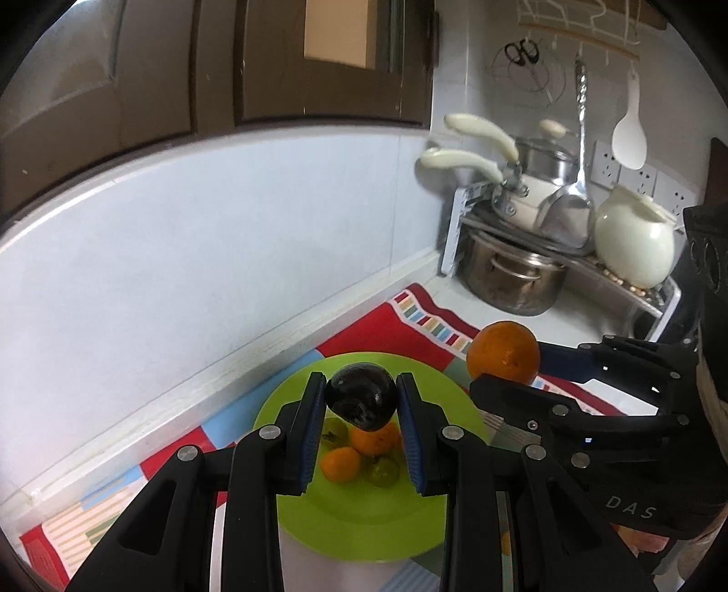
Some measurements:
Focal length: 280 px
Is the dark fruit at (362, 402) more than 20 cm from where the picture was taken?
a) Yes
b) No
b
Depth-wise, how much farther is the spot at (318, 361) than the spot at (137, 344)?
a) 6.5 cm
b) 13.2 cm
b
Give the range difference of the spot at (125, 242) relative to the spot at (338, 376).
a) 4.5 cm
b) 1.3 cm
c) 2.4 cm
c
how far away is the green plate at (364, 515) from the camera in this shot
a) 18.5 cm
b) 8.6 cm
a
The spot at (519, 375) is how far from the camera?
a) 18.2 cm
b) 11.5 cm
b
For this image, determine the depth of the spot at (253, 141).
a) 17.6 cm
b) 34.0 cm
a
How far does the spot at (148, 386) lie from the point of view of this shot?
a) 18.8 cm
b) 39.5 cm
a
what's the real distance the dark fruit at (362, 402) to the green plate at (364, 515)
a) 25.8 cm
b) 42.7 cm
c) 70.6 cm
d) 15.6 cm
d
